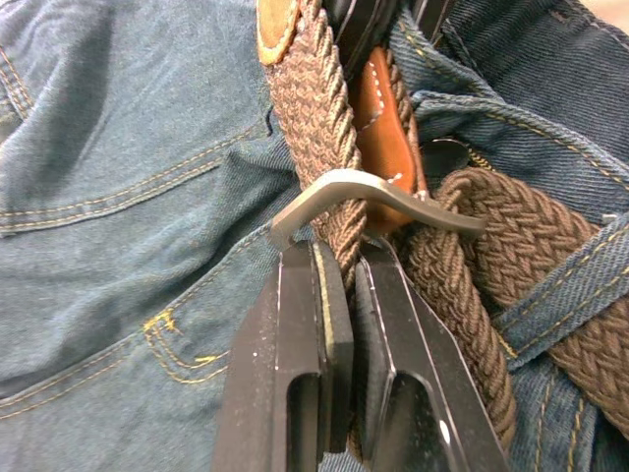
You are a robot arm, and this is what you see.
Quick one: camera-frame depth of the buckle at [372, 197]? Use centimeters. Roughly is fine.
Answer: Around 8 cm.
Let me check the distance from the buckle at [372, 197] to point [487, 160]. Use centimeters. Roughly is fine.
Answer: They're about 5 cm apart.
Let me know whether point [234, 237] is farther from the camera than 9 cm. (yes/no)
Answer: yes
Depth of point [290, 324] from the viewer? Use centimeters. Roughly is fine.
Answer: Depth: 6 cm.
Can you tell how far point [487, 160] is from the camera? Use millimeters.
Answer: Looks like 103 mm.
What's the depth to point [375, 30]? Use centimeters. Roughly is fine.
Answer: About 8 cm from the camera.
